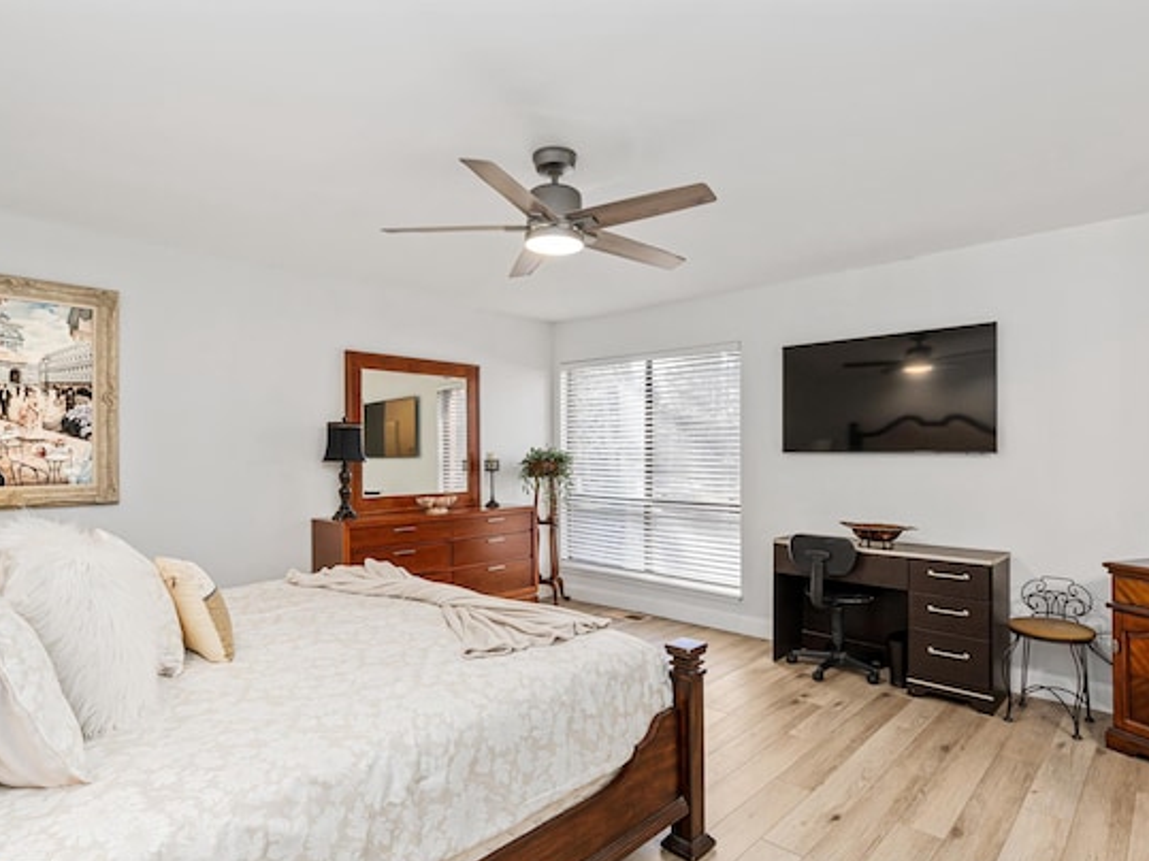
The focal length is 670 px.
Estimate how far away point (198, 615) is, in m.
2.139
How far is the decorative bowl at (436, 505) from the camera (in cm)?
519.7
